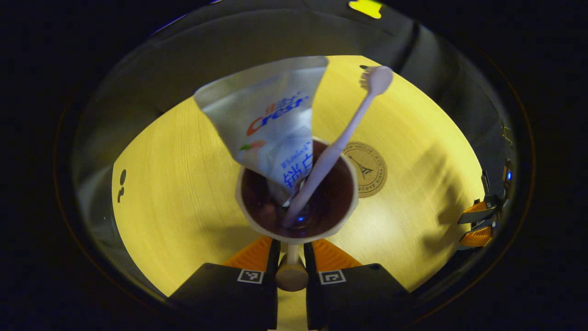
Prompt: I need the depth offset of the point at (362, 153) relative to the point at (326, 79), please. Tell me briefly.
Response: That's about -67mm.

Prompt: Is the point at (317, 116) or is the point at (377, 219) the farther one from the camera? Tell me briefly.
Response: The farther one is the point at (317, 116).

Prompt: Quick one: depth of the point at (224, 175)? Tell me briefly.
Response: I'd say 205mm.

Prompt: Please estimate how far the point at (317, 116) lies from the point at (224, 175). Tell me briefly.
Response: Around 187mm.

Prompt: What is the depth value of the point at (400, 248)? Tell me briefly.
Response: Somewhere near 155mm.

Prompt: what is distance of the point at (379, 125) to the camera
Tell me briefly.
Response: Its depth is about 230mm.

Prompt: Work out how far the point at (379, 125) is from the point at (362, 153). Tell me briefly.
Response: I'd say 87mm.

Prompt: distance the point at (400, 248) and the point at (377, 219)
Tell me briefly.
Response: Somewhere around 82mm.

